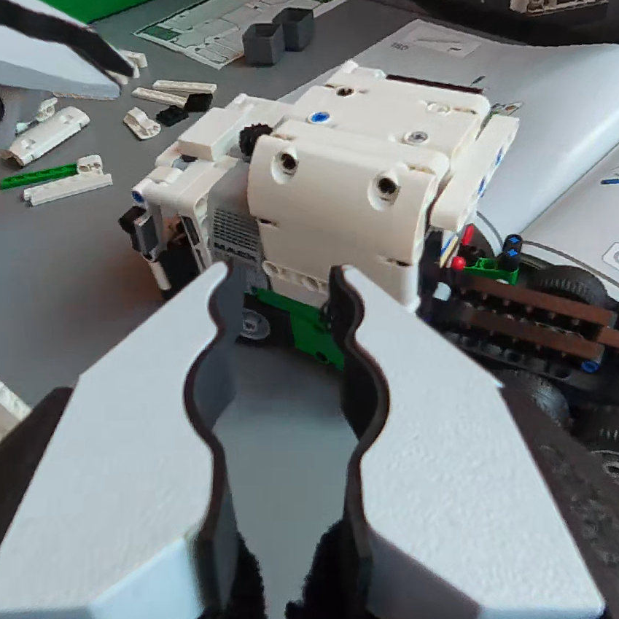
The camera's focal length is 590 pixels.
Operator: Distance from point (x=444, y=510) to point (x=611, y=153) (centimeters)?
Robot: It's about 28.4cm.
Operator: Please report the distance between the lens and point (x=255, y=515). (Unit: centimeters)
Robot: I'd say 20.1cm.
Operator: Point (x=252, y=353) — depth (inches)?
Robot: I'd estimate 9.9in.
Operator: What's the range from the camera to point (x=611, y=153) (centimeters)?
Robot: 30.2cm, roughly.
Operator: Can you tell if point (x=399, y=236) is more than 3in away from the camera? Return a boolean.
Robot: True
